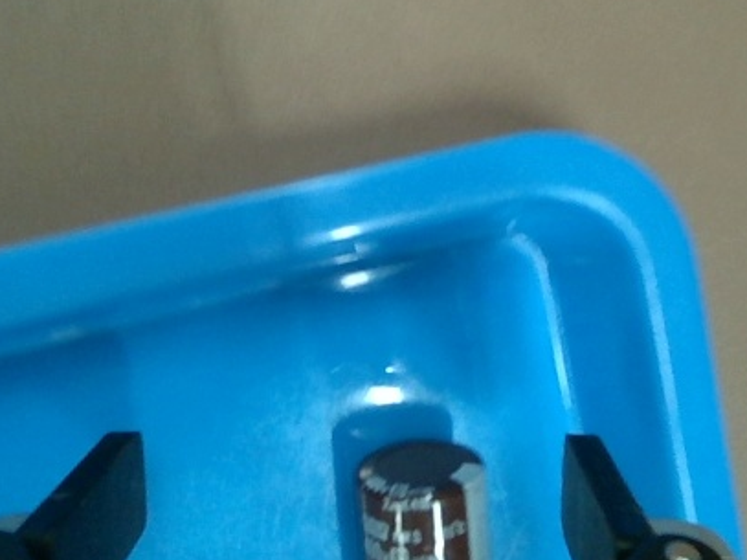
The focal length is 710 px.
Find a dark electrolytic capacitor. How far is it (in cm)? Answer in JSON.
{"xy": [423, 537], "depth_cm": 14.8}
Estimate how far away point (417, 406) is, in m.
0.176
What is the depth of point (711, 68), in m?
0.189
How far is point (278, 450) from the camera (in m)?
0.169
